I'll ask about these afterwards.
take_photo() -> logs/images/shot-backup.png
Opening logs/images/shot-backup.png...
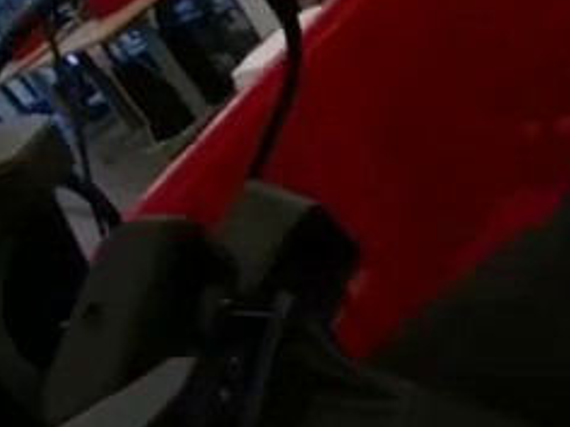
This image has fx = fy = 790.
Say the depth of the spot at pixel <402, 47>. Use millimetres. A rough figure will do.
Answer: 541
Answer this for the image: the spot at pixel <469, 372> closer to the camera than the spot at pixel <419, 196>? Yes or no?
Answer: yes
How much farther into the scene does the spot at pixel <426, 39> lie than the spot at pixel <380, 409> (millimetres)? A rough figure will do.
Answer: 325
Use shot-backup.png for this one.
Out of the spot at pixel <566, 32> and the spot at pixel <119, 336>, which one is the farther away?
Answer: spot at pixel <566, 32>
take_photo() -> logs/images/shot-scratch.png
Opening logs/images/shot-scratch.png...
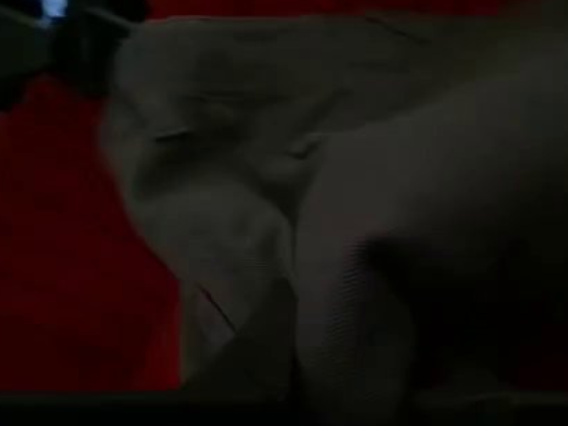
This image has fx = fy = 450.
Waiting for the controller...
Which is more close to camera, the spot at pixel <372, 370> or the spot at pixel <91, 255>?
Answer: spot at pixel <372, 370>
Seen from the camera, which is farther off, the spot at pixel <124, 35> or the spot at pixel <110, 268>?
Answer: spot at pixel <110, 268>
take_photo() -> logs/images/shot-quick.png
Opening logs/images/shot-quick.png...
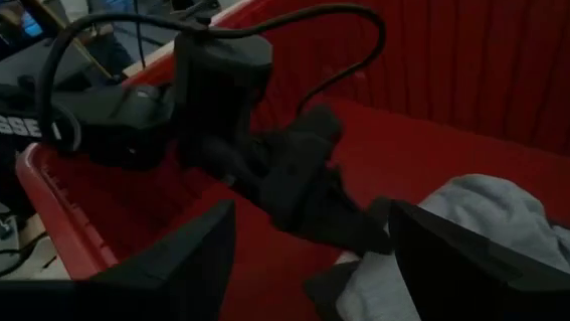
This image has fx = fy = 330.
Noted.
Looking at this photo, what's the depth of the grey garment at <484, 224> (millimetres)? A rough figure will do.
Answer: 246
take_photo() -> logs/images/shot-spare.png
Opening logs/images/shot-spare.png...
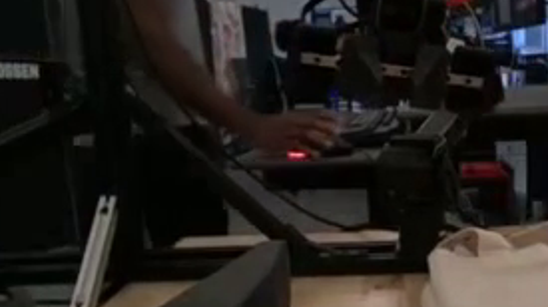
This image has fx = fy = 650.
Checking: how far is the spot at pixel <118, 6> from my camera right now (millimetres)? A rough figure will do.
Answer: 756
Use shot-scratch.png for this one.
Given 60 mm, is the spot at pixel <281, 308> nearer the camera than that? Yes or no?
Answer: no
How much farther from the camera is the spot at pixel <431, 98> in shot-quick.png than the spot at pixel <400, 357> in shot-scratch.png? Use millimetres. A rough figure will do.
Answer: 361
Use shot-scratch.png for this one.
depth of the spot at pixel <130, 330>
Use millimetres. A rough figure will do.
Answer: 382
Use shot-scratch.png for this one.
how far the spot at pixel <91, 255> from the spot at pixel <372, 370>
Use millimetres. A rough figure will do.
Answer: 336
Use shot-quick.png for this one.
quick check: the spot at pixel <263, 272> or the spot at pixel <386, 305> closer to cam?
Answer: spot at pixel <386, 305>
